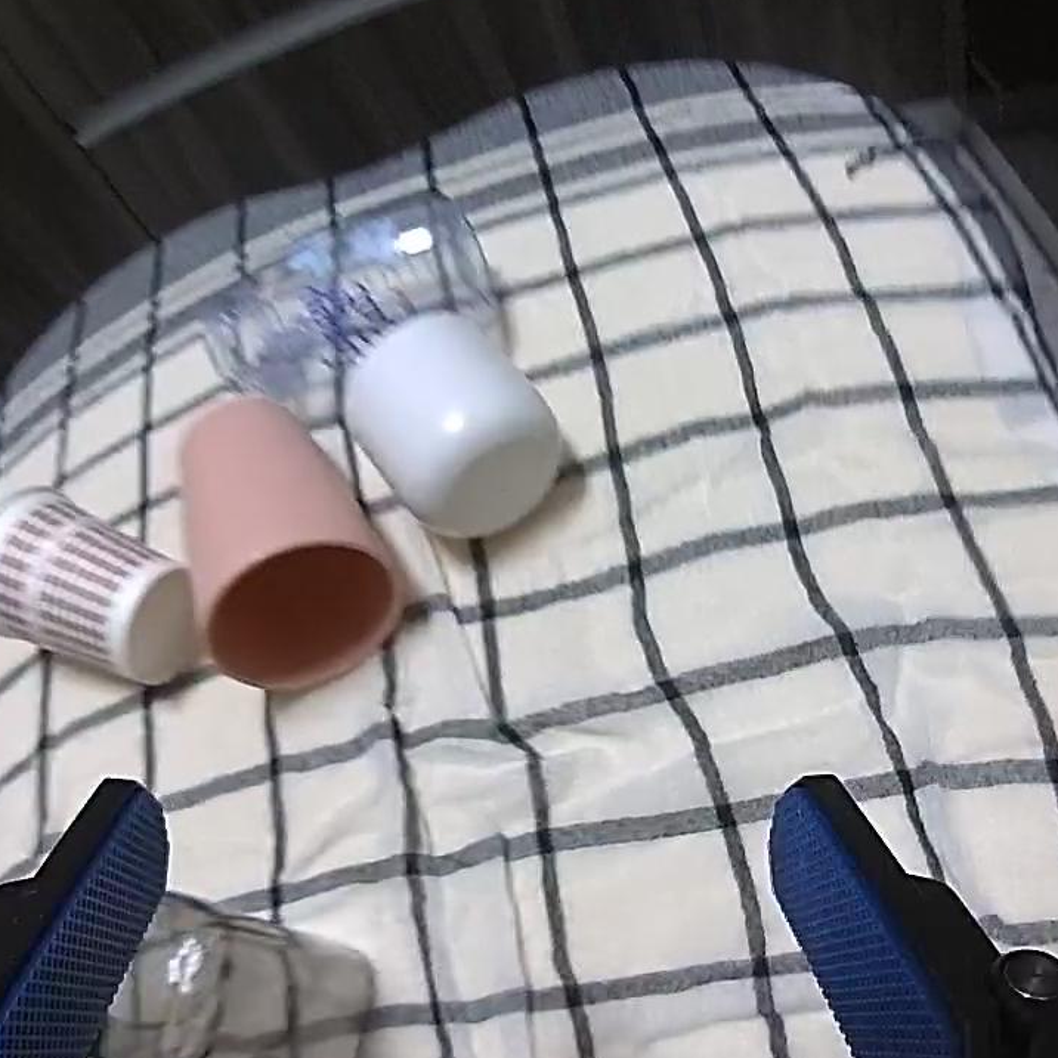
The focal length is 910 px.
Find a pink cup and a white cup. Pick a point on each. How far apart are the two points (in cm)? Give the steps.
Pink cup: at (302, 602), depth ≈ 34.4 cm
White cup: at (449, 421), depth ≈ 31.1 cm
Gap in the image plane ≈ 8.6 cm
Depth gap = 34.4 − 31.1 = 3.3 cm
Straight-line distance = √(gap in the image plane² + depth gap²) = √(8.6² + 3.3²) = 9.2 cm
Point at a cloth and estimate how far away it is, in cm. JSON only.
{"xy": [835, 528], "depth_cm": 30.3}
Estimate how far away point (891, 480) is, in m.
0.303
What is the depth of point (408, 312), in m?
0.360
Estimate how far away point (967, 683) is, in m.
0.259
